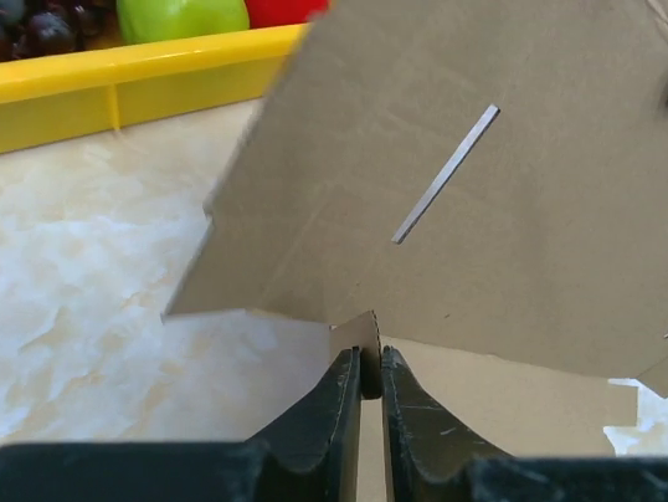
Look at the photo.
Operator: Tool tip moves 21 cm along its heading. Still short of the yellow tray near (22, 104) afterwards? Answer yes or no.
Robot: No
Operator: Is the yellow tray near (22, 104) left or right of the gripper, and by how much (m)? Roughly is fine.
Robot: 0.17 m left, more or less.
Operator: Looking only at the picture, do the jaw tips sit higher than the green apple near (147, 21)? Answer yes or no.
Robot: No.
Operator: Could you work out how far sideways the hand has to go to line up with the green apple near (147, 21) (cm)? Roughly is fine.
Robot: 12 cm left or so.
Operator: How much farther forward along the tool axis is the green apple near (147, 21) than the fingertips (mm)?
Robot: 196 mm.
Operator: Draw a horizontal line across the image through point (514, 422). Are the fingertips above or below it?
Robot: The fingertips appear above point (514, 422) in the image.
